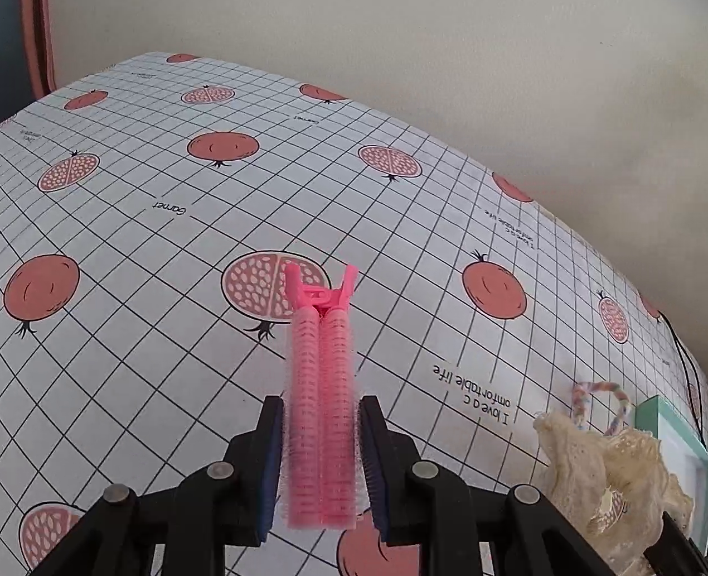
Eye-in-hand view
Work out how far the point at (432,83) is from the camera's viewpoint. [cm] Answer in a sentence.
The camera sees the point at (432,83) at a depth of 42.3cm.
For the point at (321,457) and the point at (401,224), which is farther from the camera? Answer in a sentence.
Of the point at (321,457) and the point at (401,224), the one with the larger depth is the point at (401,224).
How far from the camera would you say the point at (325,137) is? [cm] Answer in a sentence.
The point at (325,137) lies at roughly 35.6cm from the camera.
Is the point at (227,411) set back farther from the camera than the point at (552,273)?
no
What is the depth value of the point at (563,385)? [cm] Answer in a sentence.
The z-distance from the camera to the point at (563,385) is 24.1cm.
